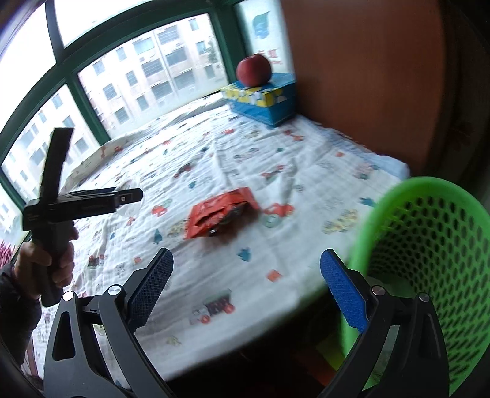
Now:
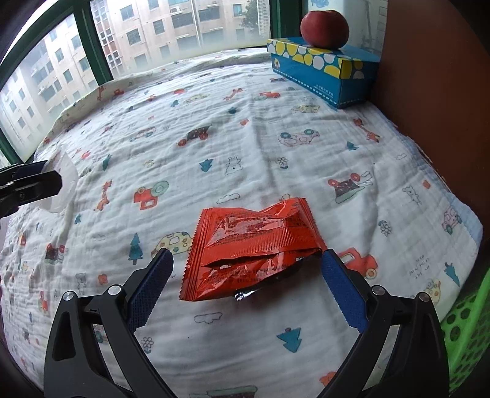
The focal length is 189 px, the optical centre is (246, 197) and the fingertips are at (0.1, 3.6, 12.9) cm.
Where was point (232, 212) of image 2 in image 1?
[206, 201]
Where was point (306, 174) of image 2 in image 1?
[248, 174]
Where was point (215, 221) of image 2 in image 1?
[199, 207]
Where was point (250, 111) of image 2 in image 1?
[215, 147]
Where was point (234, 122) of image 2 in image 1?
[206, 156]
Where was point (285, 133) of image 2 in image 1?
[237, 154]
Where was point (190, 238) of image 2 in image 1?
[188, 221]
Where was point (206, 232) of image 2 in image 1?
[194, 214]
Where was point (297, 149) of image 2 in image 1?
[244, 162]
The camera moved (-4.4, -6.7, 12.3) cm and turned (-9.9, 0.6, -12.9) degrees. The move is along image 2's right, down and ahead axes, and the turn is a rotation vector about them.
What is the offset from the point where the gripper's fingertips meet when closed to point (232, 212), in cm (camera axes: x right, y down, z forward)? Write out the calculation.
In image 1: (206, 201)
Lens distortion: small
Corrected for the turn = (206, 201) rotated by (9.9, -0.6, 12.9) degrees = (207, 159)
Shift in y = 159 - 212 = -53 px
Pixels from centre = 159 - 197 = -38 px
Depth = (focal length * move down - pixels from centre * move ahead) / shift = (189 * (-6.7) - (-38) * 12.3) / (-53) = (-1266.3 - (-467.4)) / (-53) = -798.9 / (-53) = 15.1 cm
Right of the camera = (x - centre x) * depth / focal length = (232 - 246) * 15.1 / 189 = -1.1 cm
Down from the camera = (y - centre y) * depth / focal length = (212 - 197) * 15.1 / 189 = 1.2 cm
From the fingertips = (right, down, depth) - fingertips = (-1.1, 1.2, 15.1) - (0.1, 3.6, 12.9) = (-1.2, -2.4, 2.2) cm
Between the fingers? no
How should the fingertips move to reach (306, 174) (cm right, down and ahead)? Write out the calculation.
In image 1: (248, 174)
Lens distortion: small
Corrected for the turn = (248, 174) rotated by (9.9, -0.6, 12.9) degrees = (255, 141)
Shift in x = 255 - 306 = -51 px
Pixels from centre = 255 - 246 = 9 px
Depth = (focal length * move right - pixels from centre * move ahead) / shift = (189 * (-4.4) - 9 * 12.3) / (-51) = (-831.6 - 110.7) / (-51) = -942.3 / (-51) = 18.5 cm
Right of the camera ≈ 6.1 cm
Down from the camera ≈ -2.4 cm
From the fingertips = (right, down, depth) - fingertips = (6.1, -2.4, 18.5) - (0.1, 3.6, 12.9) = (6.0, -6.0, 5.6) cm
Between the fingers? no
